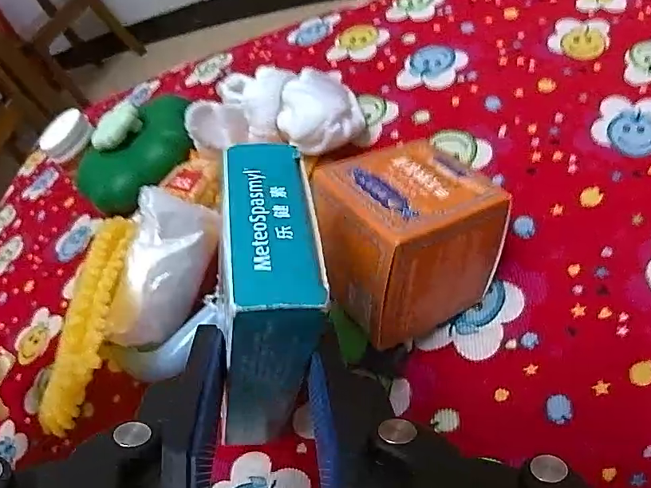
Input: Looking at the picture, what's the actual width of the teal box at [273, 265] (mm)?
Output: approx. 21 mm
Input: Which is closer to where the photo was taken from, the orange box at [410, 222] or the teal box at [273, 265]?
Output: the teal box
